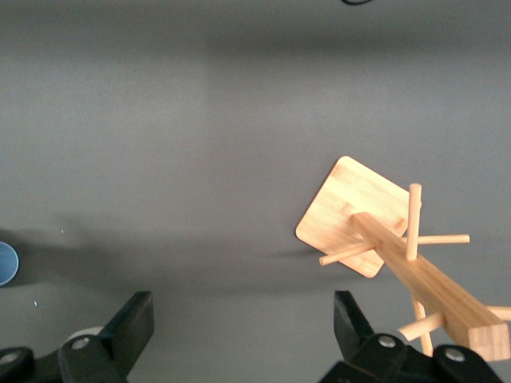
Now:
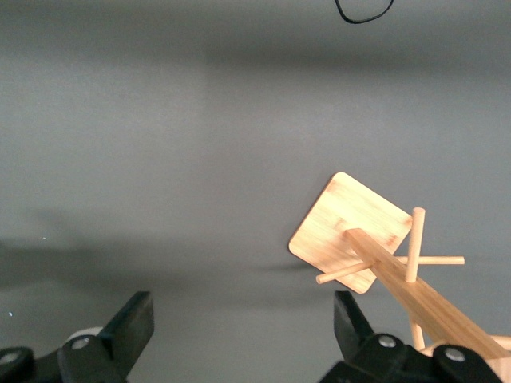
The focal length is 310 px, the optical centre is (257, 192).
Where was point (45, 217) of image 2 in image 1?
[61, 211]
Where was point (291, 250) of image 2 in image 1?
[298, 236]
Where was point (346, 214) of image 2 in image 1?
[352, 198]
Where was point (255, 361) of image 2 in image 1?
[267, 345]
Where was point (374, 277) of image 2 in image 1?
[382, 260]
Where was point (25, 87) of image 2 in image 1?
[37, 87]
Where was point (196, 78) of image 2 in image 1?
[198, 70]
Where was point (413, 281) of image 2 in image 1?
[413, 258]
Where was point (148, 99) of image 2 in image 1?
[152, 93]
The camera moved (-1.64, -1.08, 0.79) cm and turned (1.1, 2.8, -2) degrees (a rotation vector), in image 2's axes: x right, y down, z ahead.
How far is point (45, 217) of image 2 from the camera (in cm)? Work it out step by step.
Same point in image 1: (61, 211)
Lens distortion: small
Corrected for the turn = (61, 211) rotated by (-1.1, -2.8, 2) degrees = (38, 210)
Shift in x = 38 - 45 = -7 px, too small to triangulate
Depth: about 53.6 cm
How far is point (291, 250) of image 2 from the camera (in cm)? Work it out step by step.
Same point in image 1: (298, 236)
Lens distortion: small
Corrected for the turn = (298, 236) rotated by (-1.1, -2.8, 2) degrees = (281, 243)
Shift in x = 281 - 291 = -10 px
Pixels from centre = 281 - 257 = 24 px
Depth = (focal length * move right - pixels from centre * move ahead) / shift = (310 * (-1.64) - 24 * 0.79) / (-10) = (-508.4 - 18.96) / (-10) = -527.36 / (-10) = 52.7 cm
